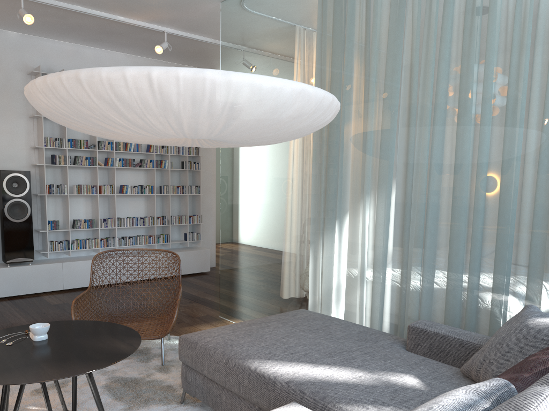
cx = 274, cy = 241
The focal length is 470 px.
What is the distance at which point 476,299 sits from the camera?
250cm

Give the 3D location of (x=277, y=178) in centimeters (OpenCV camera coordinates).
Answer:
(3, -48, 366)

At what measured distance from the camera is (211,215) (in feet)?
22.5

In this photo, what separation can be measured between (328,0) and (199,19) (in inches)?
72.0

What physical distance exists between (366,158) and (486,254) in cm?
95

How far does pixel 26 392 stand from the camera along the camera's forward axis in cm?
277

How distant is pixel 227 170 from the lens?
4171 mm

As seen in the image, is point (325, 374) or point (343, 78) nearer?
point (325, 374)

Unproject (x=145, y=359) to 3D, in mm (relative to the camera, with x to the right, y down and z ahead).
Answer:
(-903, 830, 3320)

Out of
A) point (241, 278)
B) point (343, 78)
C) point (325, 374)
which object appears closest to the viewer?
point (325, 374)

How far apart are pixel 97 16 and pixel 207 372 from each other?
364cm

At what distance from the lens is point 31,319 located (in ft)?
13.9

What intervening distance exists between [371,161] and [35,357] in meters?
2.13

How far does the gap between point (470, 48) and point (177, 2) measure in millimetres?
2721

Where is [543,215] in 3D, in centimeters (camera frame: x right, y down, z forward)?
(126, -12, 222)

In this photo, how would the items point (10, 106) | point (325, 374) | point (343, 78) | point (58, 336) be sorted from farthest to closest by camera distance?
point (10, 106), point (343, 78), point (58, 336), point (325, 374)

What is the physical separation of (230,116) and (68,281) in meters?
4.19

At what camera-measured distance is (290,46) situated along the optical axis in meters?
3.45

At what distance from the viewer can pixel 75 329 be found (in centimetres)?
247

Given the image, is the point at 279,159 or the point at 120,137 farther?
the point at 279,159

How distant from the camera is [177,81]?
1647mm

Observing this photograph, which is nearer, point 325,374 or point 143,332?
point 325,374

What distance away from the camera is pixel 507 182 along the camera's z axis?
2338 mm
